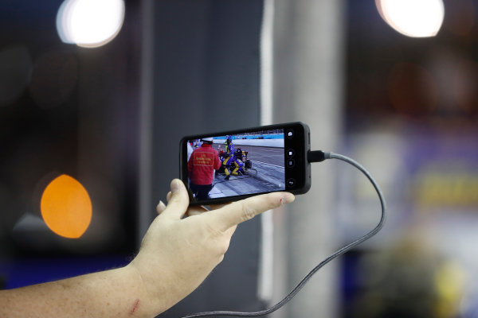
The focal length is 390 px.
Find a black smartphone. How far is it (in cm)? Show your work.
Location: (245, 163)
Endpoints: (180, 172), (306, 153)
Span in the image = √((306 - 180)² + (172 - 153)²) = 127 px
True span ≈ 15.2 cm
Depth = focal length · true span / span in the image = 390 · 15.2 / 127 = 46.7 cm
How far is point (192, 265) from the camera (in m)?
0.414
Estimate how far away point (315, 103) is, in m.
0.701
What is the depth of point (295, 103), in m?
0.699
